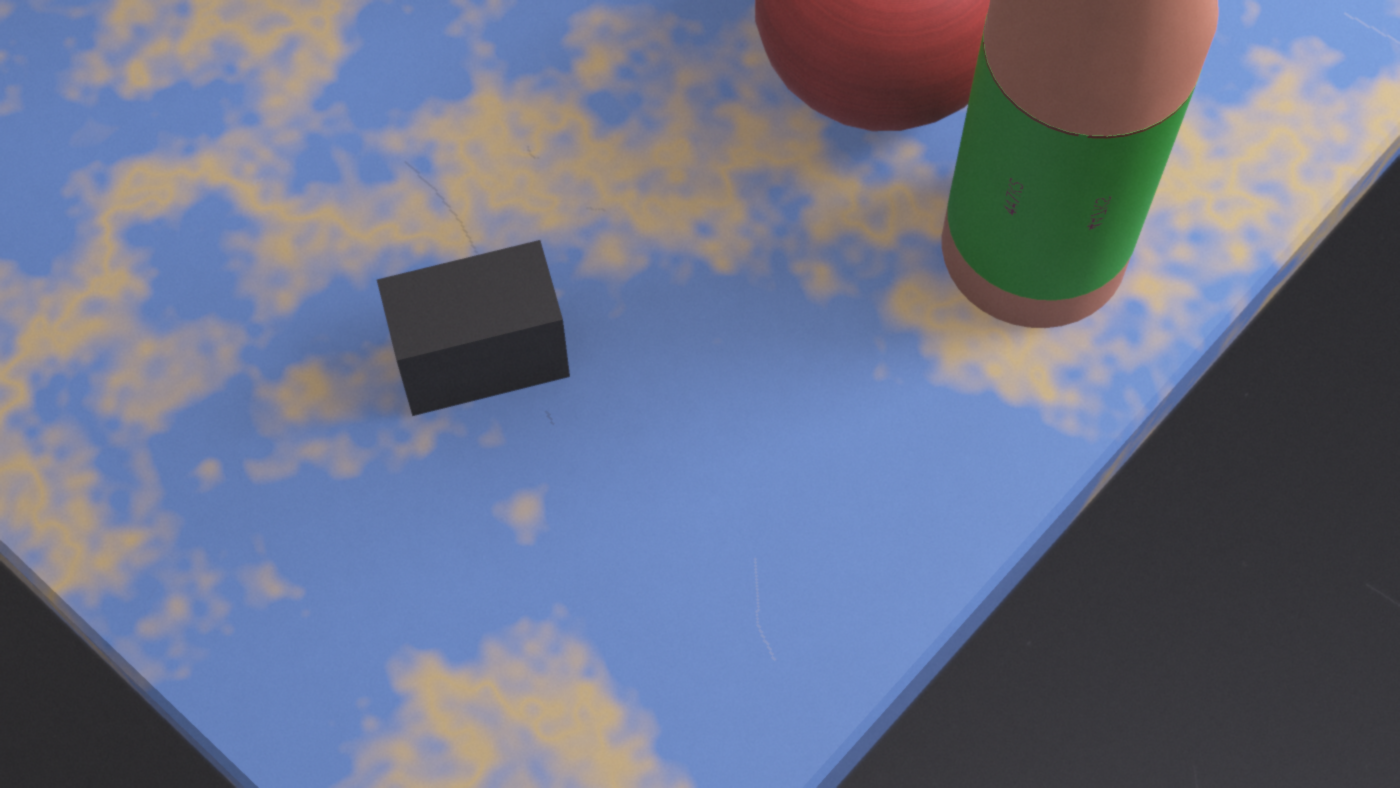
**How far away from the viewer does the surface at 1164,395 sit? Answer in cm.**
53.0

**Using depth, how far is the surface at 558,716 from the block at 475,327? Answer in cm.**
9.1

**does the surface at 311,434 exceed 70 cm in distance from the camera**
No.

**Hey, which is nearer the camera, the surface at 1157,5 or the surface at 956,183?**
surface at 1157,5

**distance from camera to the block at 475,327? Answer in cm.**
50.1

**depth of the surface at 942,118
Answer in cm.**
53.9

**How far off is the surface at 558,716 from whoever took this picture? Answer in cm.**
49.4

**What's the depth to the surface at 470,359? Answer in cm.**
50.7

